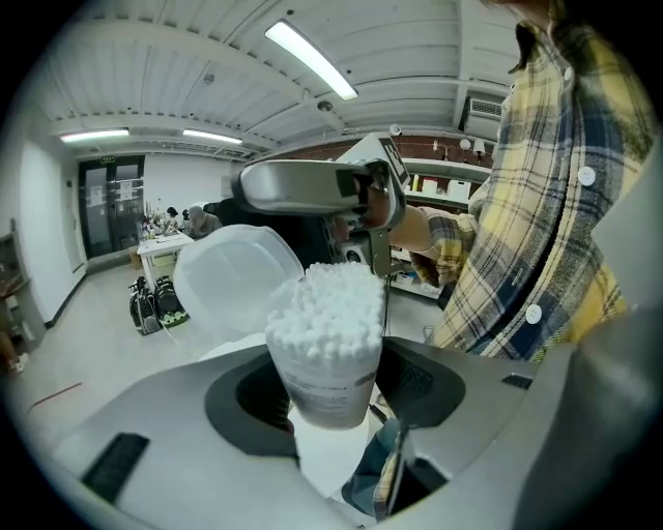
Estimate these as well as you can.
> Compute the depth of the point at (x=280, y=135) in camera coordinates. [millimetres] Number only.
3006
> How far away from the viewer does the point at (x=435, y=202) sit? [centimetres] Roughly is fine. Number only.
176
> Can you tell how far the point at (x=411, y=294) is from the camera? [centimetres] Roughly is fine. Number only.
211
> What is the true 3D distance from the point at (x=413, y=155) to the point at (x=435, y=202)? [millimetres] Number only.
977
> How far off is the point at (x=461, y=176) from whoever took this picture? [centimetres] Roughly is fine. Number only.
156
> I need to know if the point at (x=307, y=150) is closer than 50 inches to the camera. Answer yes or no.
no
